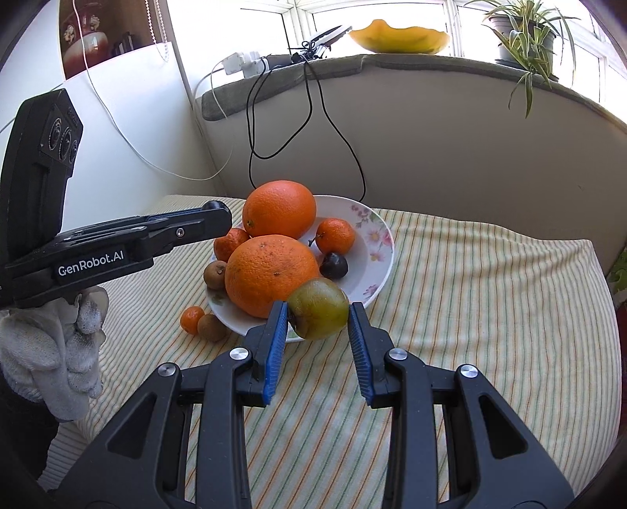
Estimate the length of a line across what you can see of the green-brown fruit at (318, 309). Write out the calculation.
True size ≈ 3.0 cm
Opposite edges: (306, 281), (329, 335)
Apparent size = √((329 - 306)² + (335 - 281)²) = 59 px
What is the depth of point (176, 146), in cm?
49.7
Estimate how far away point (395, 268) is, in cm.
21.6
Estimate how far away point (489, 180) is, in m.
0.345
